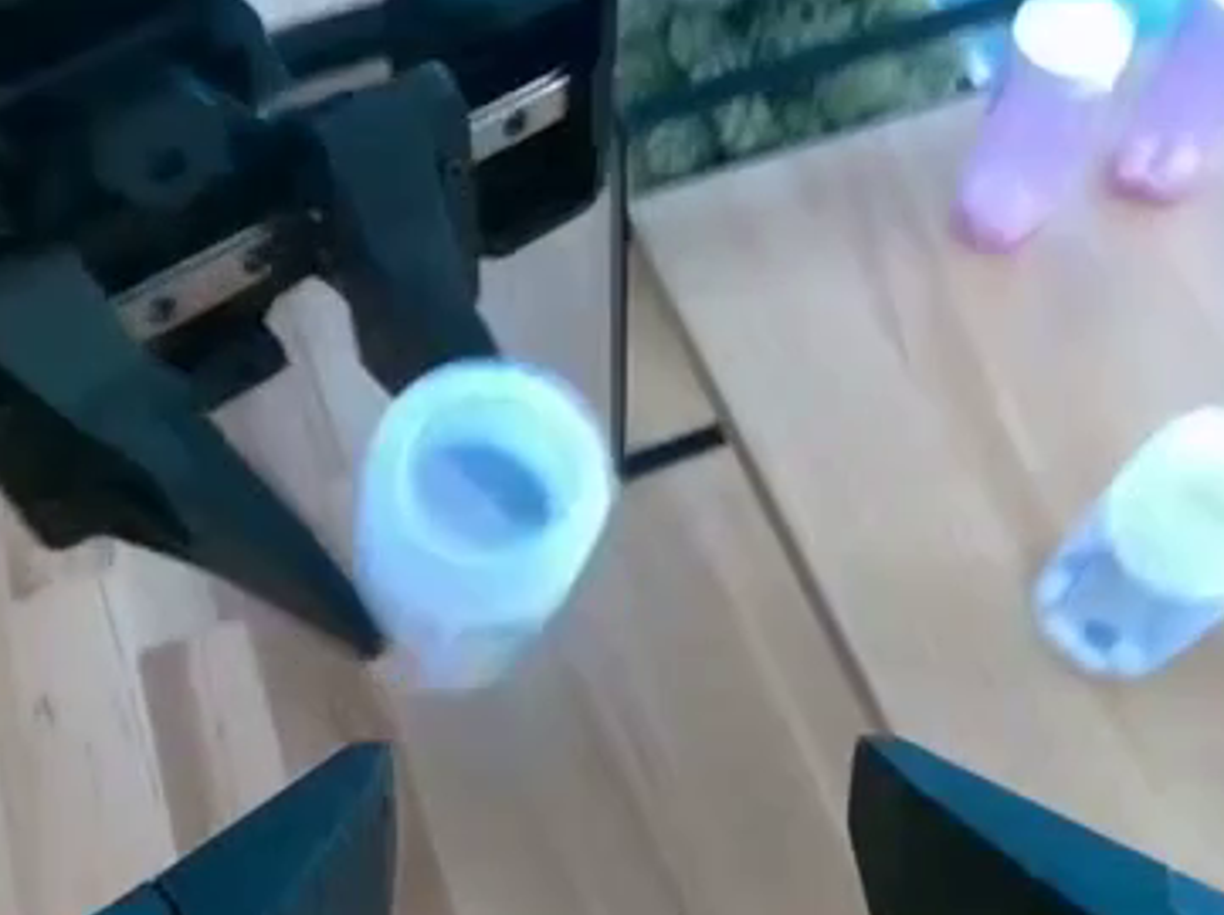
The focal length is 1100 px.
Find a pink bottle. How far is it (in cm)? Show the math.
Position in the image: (1032, 154)
Edge pixels: (993, 105), (1096, 138)
Size in pixels = √((1096 - 993)² + (138 - 105)²) = 108 px
Actual size ≈ 2.6 cm
Distance from the camera = focal length × actual size / size in pixels = 1100 × 2.6 / 108 = 26.5 cm
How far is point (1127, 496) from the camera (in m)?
0.220
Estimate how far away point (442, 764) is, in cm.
40.0
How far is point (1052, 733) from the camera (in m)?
0.244
